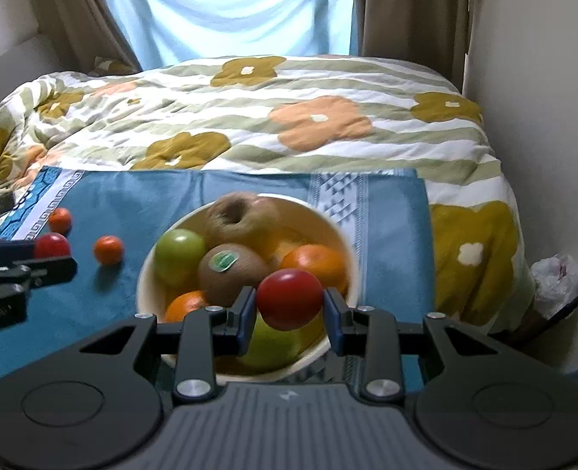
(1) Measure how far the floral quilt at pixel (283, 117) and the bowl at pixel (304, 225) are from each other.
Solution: 62.9 cm.
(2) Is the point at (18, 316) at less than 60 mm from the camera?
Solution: No.
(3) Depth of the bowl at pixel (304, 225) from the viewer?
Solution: 33.4 cm.
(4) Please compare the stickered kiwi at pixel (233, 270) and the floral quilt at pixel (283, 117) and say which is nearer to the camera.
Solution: The stickered kiwi.
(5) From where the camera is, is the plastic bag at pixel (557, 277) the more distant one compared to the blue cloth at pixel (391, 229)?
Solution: Yes.
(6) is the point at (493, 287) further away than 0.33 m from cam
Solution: Yes.
